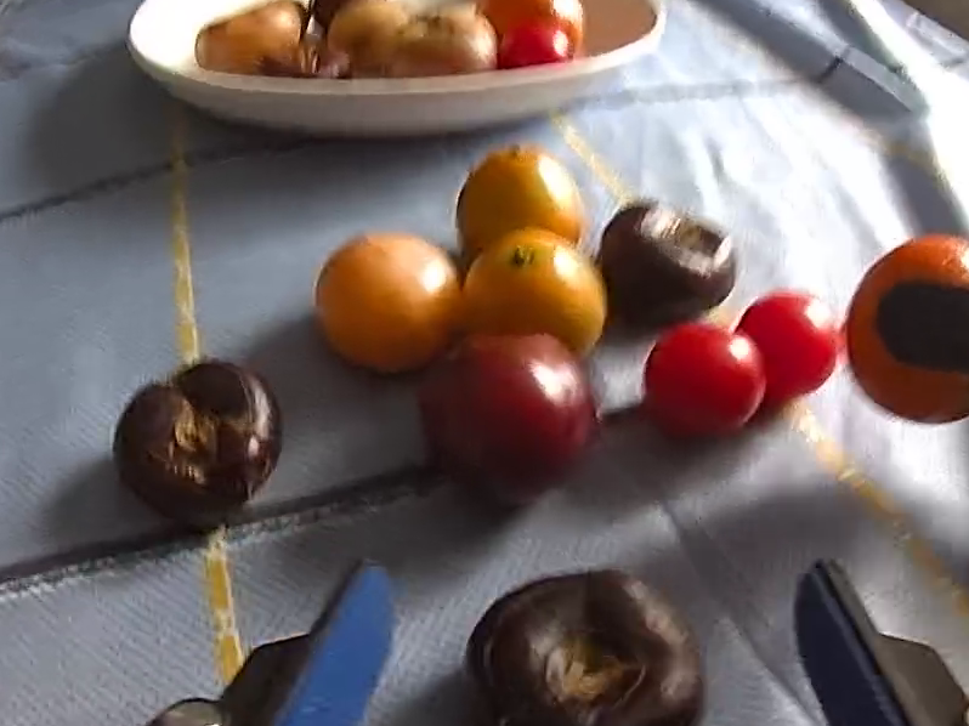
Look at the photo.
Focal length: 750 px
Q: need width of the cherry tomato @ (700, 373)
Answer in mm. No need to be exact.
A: 31 mm
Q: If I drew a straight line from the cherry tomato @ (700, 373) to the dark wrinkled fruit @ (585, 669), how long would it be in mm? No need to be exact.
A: 87 mm
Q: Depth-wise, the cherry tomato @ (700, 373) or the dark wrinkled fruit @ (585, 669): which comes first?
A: the dark wrinkled fruit
